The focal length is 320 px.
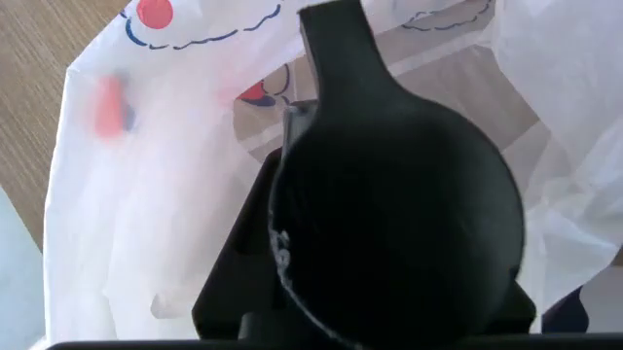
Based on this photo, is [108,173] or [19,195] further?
[19,195]

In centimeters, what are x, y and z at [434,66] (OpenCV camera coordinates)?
(8.2, -7.1, 20.9)

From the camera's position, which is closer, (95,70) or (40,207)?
(95,70)

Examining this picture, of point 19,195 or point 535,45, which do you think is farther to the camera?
point 19,195

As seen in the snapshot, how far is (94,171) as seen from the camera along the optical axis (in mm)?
132

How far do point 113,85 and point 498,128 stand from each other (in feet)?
0.676

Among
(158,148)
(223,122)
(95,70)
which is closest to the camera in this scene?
(95,70)

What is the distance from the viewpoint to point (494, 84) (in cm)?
19.2

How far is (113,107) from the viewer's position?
0.130 m

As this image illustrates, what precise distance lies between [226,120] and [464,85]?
0.151 metres

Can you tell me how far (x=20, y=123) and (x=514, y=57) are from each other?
33.5cm

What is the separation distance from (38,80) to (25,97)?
0.016 meters

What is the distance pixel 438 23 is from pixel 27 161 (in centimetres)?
30.5

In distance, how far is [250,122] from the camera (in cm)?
21.4

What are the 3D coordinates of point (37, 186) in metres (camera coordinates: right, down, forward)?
(-0.190, 0.009, 0.218)

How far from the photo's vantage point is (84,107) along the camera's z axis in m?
0.122

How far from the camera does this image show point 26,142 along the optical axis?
8.96 inches

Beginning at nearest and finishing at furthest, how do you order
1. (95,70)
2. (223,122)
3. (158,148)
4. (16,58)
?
(95,70), (158,148), (223,122), (16,58)

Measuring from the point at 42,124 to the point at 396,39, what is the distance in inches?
10.39

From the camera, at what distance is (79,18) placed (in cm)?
25.4

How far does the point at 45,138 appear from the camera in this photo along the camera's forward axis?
8.95 inches

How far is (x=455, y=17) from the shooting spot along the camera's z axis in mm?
214

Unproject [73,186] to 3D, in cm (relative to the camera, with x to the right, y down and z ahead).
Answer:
(-9.6, 0.5, 12.7)
